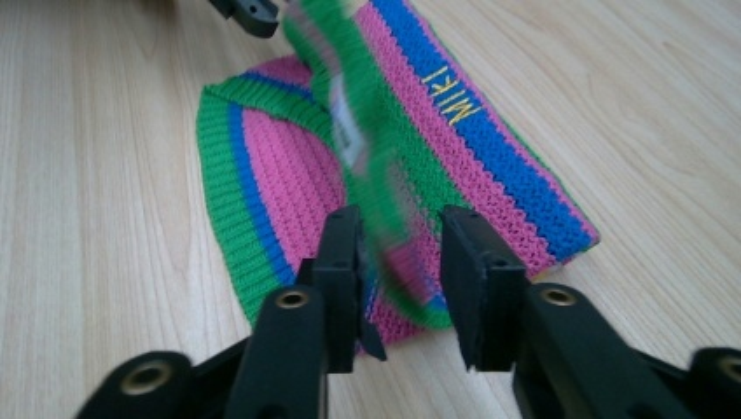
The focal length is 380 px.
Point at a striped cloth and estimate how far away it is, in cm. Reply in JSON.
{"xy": [317, 152], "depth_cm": 18.3}
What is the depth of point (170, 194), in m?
0.175
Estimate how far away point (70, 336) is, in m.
0.143
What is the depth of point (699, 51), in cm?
22.7
